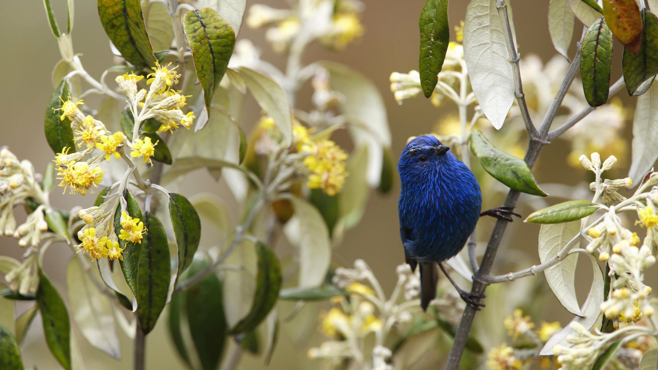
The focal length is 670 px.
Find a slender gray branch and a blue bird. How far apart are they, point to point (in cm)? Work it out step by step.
Slender gray branch: at (584, 112), depth: about 39.7 cm
Blue bird: at (438, 211), depth: about 46.0 cm
Offset across the image: about 9.7 cm
Depth offset = 46.0 - 39.7 = 6.3 cm
Straight-line distance = sqrt(offset across the image^2 + depth offset^2) = sqrt(9.7^2 + 6.3^2) = 11.6 cm
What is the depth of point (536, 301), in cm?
64.6
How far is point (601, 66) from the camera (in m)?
0.377
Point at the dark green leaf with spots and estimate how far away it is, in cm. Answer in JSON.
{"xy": [209, 47], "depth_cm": 38.5}
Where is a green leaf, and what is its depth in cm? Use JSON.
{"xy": [153, 274], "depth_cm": 39.7}
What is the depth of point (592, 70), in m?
0.379
